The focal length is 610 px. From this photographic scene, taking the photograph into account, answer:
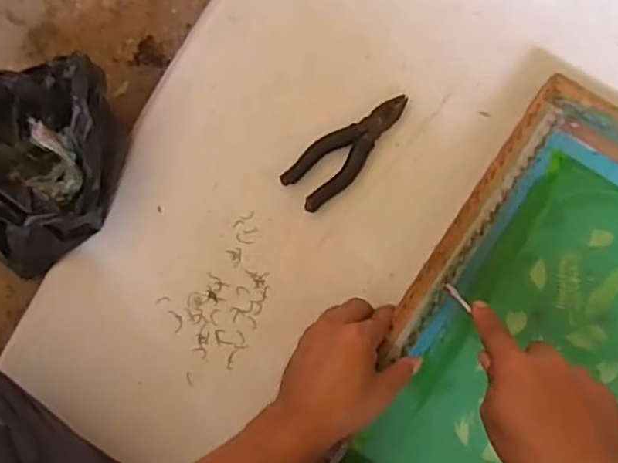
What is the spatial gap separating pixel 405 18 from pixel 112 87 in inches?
12.46

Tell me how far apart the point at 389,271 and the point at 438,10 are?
26.8 cm

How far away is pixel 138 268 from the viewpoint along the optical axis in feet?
1.93

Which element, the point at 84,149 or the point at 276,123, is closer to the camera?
the point at 84,149

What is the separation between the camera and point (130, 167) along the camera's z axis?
0.60 meters

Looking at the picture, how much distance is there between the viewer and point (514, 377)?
1.467 ft

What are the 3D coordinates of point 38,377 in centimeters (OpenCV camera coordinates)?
(-25.3, 13.7, 56.3)

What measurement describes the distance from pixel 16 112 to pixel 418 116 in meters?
0.40

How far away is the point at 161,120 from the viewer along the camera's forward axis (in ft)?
2.02

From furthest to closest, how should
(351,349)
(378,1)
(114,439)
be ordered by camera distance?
(378,1)
(114,439)
(351,349)

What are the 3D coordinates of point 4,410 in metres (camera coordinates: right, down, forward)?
(-0.231, 0.135, 0.455)

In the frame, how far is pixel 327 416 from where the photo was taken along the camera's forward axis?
0.47 metres

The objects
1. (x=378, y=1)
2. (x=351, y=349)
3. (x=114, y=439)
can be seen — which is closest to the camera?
(x=351, y=349)

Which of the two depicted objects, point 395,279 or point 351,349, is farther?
point 395,279

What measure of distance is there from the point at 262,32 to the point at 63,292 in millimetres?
327

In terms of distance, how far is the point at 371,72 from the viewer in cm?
61.8

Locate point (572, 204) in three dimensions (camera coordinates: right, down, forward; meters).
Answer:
(0.253, -0.026, 0.599)

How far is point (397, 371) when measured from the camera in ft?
1.73

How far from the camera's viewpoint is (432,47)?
0.62 m

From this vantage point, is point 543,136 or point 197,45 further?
point 197,45

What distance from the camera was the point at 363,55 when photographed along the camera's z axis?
0.62 m

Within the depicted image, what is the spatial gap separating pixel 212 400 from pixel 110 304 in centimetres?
13.3

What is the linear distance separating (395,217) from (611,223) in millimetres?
203
